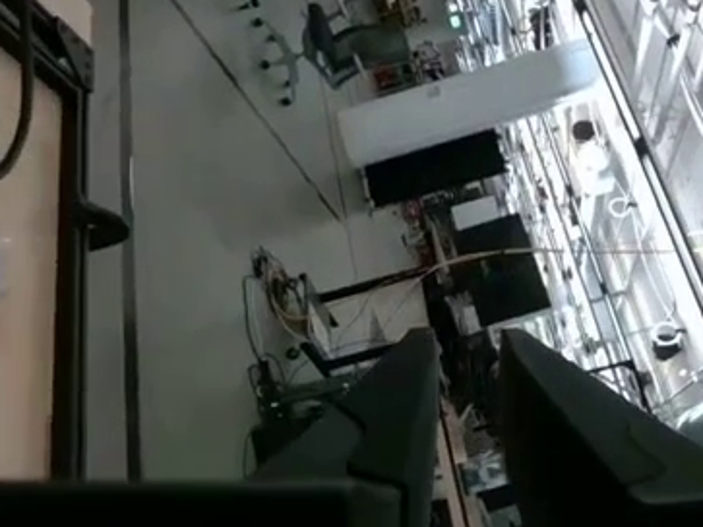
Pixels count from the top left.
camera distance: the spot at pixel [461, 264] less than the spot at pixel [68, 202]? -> no
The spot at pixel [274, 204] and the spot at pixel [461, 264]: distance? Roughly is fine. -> roughly 148 centimeters
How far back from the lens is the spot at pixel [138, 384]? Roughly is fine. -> roughly 234 centimeters
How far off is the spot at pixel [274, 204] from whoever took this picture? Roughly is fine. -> roughly 436 centimeters
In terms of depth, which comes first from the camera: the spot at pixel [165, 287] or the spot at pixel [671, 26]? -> the spot at pixel [165, 287]
